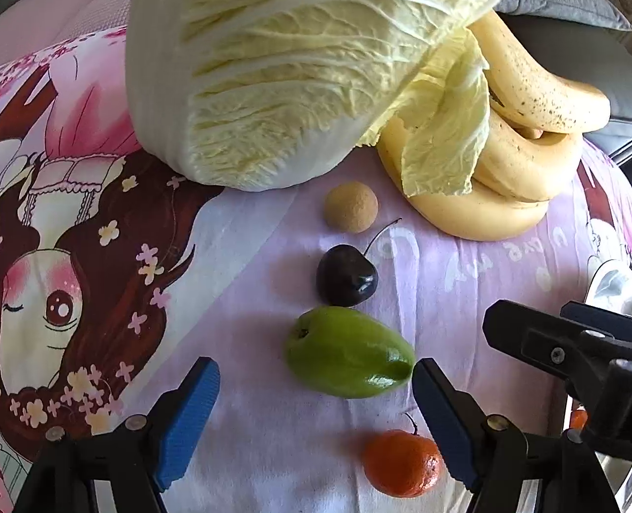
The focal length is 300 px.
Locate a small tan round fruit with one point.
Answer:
[351, 207]

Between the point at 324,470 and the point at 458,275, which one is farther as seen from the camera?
the point at 458,275

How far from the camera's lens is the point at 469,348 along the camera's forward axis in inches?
5.23

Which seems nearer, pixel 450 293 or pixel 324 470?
pixel 324 470

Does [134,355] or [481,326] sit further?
[481,326]

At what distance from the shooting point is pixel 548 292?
15.1 centimetres

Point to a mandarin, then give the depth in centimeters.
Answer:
(402, 464), 9.2 centimeters

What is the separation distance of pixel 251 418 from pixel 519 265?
0.553ft

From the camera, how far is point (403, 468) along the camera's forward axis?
9.0 cm

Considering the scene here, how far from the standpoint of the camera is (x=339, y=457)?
4.31 inches

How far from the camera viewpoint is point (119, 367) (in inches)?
4.38

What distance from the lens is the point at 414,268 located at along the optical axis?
0.144 m

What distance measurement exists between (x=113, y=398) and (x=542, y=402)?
234 mm

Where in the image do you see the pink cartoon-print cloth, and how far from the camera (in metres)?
(266,486), 0.101 metres

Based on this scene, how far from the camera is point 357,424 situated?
116mm

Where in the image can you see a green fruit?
[348,358]

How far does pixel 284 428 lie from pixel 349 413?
29 millimetres

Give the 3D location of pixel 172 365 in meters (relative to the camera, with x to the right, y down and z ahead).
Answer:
(-0.063, 0.046, 0.115)

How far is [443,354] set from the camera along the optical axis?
130 mm

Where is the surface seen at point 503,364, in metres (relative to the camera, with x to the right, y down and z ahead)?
(0.102, 0.056, 0.133)

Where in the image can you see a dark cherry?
(346,277)

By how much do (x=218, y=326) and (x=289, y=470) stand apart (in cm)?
7.1
